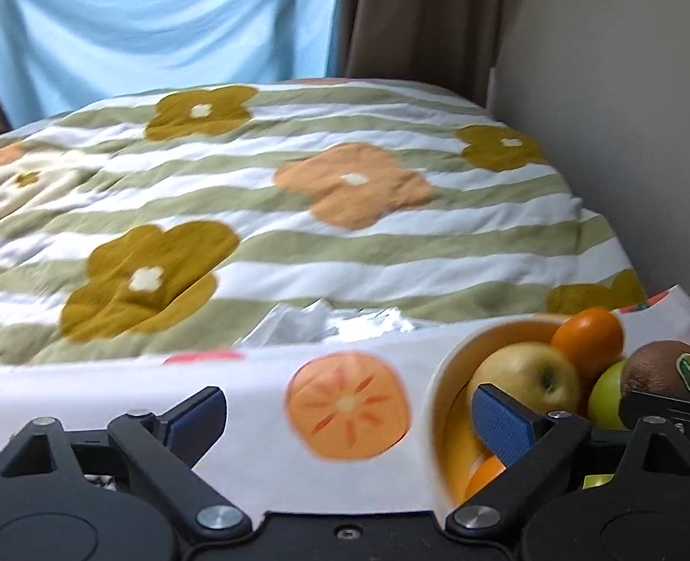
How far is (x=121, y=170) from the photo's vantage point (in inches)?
31.64

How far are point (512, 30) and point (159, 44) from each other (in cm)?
110.4

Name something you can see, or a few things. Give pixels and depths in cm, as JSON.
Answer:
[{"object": "white persimmon-print cloth", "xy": [252, 385], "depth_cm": 28.6}, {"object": "bowl", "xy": [441, 397], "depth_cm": 25.8}, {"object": "yellow apple", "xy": [526, 373], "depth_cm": 22.9}, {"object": "green apple", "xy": [608, 397], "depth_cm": 22.0}, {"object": "striped floral quilt", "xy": [240, 215], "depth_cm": 69.3}, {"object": "kiwi", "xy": [661, 373], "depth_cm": 15.8}]

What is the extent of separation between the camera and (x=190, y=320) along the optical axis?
52.3 cm

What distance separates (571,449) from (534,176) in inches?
33.52

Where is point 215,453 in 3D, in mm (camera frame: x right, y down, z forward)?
(-81, 107, 249)

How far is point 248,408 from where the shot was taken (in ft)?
0.90

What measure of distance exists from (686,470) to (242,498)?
0.753 feet

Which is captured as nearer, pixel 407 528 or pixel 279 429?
pixel 407 528

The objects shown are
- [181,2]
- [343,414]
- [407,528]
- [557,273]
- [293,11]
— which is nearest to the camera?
[407,528]

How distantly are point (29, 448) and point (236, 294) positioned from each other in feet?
1.62

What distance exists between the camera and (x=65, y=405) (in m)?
0.26

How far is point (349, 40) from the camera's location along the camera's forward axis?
1235 millimetres

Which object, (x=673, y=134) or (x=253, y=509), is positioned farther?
(x=673, y=134)

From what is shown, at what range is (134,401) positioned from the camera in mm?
267

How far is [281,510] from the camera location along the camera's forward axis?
0.23m

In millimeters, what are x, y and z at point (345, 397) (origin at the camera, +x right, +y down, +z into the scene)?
(0, 78, 286)

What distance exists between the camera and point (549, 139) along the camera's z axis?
1.08 metres
